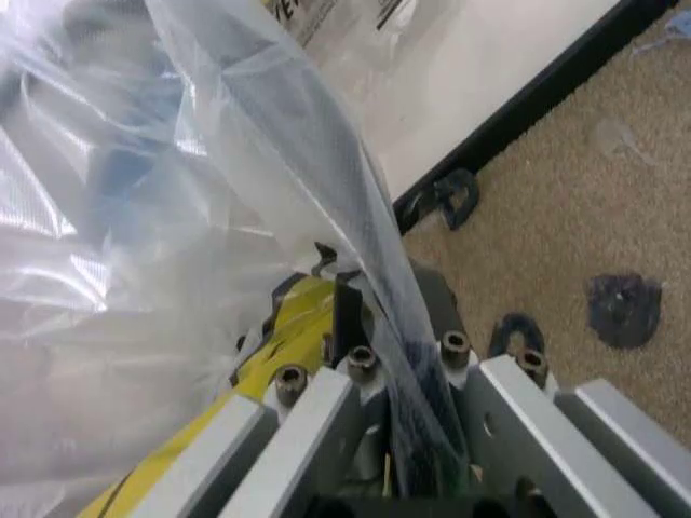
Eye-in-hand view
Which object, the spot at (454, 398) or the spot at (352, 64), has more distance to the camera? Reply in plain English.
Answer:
Looks like the spot at (352, 64).
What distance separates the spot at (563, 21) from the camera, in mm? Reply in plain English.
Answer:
431 mm or so.
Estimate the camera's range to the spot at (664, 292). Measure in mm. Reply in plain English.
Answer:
Roughly 336 mm.
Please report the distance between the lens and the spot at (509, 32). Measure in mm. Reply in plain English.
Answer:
It's 425 mm away.
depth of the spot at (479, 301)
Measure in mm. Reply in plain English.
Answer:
Roughly 447 mm.
